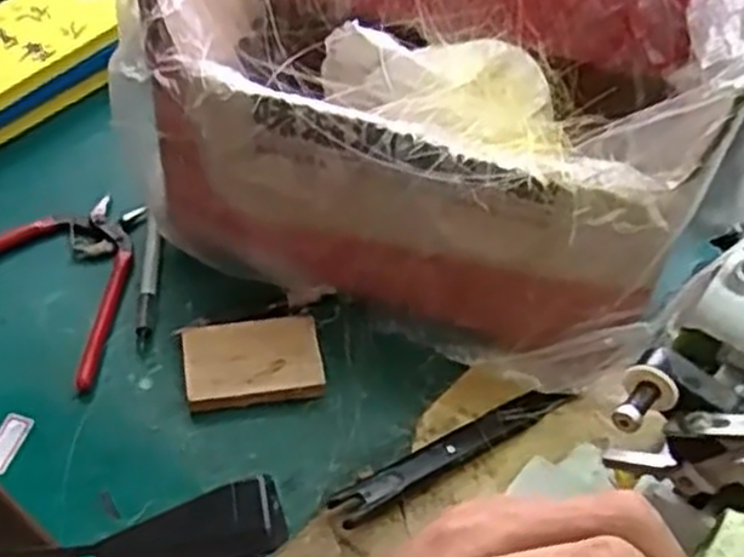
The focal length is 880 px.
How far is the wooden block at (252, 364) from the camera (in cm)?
46.9
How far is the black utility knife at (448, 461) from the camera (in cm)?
43.9
